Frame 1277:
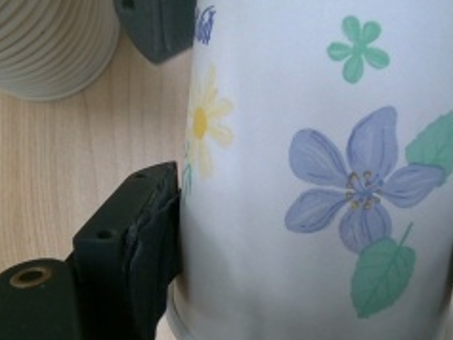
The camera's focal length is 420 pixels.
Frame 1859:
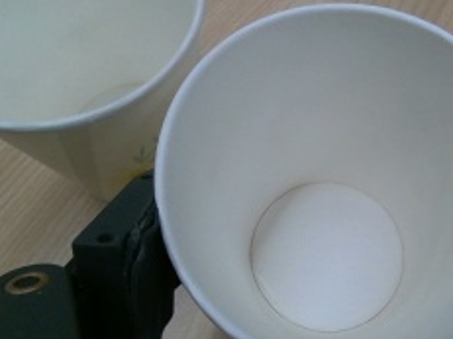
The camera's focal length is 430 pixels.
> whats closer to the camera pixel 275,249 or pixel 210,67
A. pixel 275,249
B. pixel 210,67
B
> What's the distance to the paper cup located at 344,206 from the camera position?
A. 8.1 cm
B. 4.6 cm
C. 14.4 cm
C
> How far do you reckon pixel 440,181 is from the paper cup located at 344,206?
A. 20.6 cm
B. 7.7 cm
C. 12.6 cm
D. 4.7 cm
D
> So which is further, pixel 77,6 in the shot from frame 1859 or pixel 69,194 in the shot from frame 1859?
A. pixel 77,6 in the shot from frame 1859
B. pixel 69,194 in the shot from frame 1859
B
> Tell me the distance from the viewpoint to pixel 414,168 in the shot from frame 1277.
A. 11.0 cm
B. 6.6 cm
B
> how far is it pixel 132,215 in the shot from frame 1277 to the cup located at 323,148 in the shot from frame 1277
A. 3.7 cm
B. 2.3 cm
A
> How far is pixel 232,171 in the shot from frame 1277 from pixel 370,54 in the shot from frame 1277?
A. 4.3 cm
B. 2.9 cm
B
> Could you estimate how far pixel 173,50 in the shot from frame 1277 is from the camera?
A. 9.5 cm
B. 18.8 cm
A
